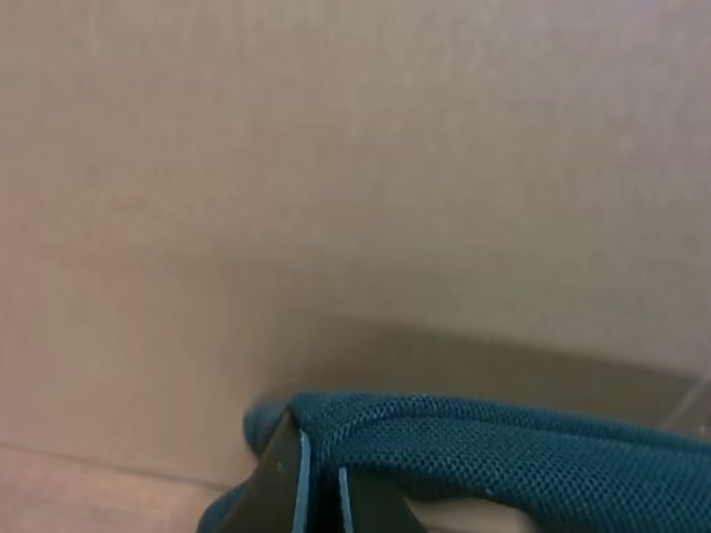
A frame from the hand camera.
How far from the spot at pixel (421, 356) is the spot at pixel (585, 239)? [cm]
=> Straight line: 14.6 cm.
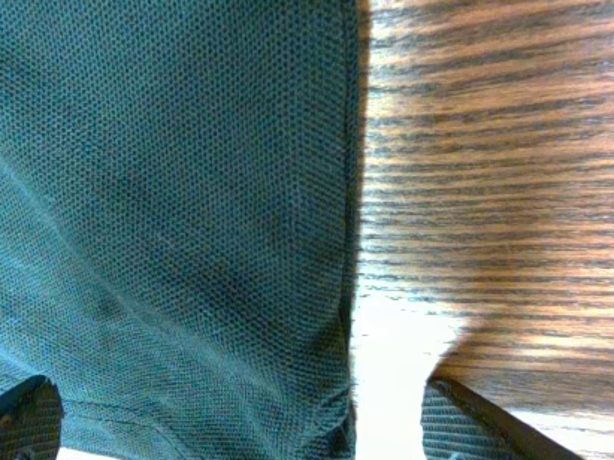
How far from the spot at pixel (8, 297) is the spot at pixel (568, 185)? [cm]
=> Straight line: 11.4 cm.
